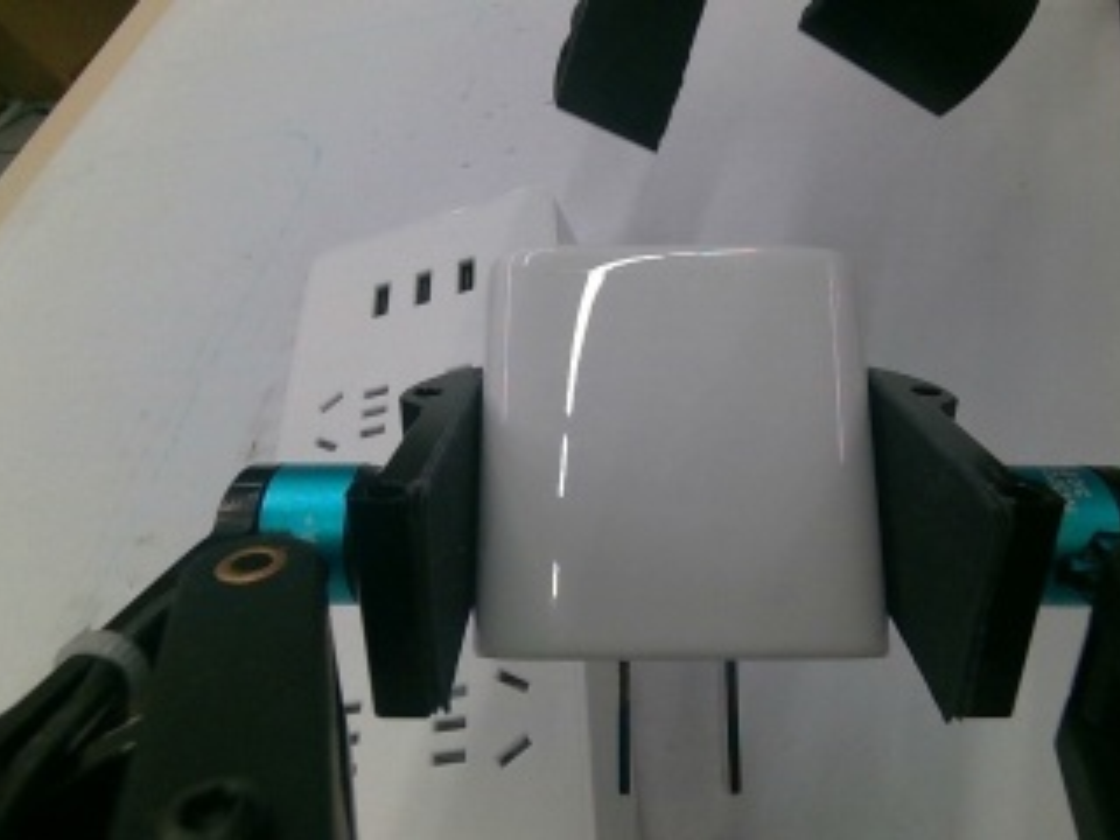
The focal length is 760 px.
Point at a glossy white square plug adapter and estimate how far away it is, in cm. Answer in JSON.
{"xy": [680, 540], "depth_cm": 7.7}
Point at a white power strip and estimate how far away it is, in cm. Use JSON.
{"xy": [491, 771], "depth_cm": 15.1}
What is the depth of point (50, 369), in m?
0.32
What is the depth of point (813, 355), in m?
0.08
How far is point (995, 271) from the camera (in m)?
0.21
